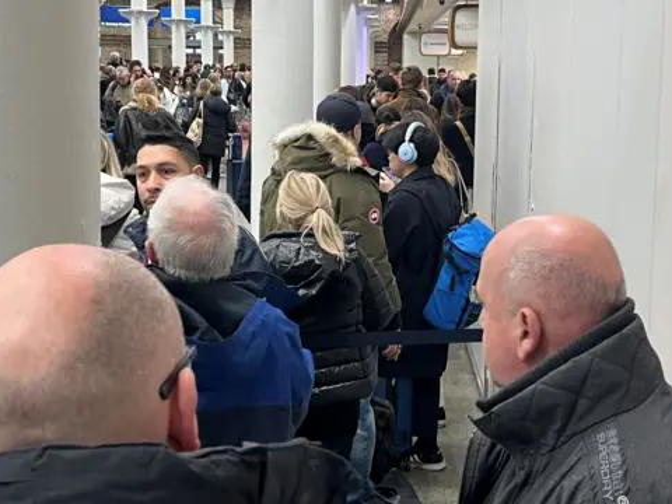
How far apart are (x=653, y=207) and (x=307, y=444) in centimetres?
202

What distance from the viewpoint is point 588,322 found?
6.83 ft

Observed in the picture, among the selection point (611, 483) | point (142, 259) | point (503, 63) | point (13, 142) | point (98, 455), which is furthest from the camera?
point (503, 63)

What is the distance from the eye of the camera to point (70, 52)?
7.80 ft

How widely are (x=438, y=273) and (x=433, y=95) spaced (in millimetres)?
10215

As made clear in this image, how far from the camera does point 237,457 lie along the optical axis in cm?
139

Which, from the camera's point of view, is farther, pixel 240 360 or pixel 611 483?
pixel 240 360

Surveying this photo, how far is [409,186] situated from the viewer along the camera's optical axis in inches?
241

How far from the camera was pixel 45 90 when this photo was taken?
2.29 m

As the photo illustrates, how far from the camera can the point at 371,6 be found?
35.7 meters

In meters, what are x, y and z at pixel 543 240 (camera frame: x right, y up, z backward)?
(0.42, 0.02, -2.13)

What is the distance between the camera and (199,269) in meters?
2.94

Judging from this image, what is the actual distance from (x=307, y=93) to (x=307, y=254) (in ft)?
16.1

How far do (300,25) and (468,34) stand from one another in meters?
6.73

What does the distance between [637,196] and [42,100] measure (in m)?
1.90

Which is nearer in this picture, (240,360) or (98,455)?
(98,455)

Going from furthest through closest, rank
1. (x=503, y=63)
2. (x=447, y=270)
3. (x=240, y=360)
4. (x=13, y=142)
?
(x=503, y=63), (x=447, y=270), (x=240, y=360), (x=13, y=142)

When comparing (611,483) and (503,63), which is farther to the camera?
(503,63)

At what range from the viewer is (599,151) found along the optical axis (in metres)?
3.90

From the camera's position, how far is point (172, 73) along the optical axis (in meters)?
27.1

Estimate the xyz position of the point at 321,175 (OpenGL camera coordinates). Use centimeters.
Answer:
(-8, 40, -565)

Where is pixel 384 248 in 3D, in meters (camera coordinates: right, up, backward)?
(0.26, 0.02, -5.73)

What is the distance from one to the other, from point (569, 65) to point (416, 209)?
5.38ft
